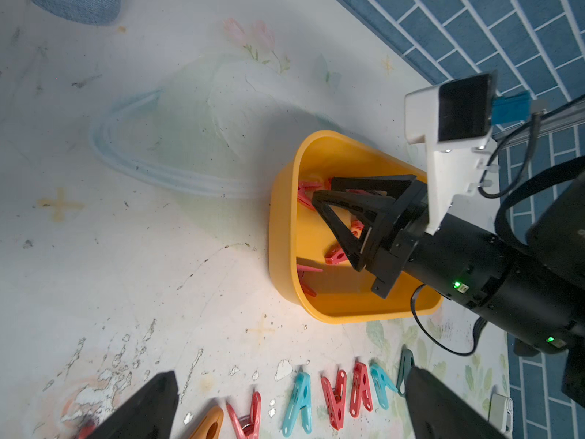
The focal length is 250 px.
Q1. The red clothespin at (246, 426): how far in front of the fingers, along the direction the hand points? In m, please. Just the number.
A1. 0.064

Q2. What about the teal clothespin at (299, 404), within 0.5 m of the jaw tips? True or false?
A2. true

Q3. Left or right: where is the red clothespin at (246, 426) relative to the jaws?
A3. left

Q4. In the end effector frame, what up/down move lines me up with the red clothespin at (246, 426)? In m, please. Just the number. Use signs: + is up.
A4. -0.161

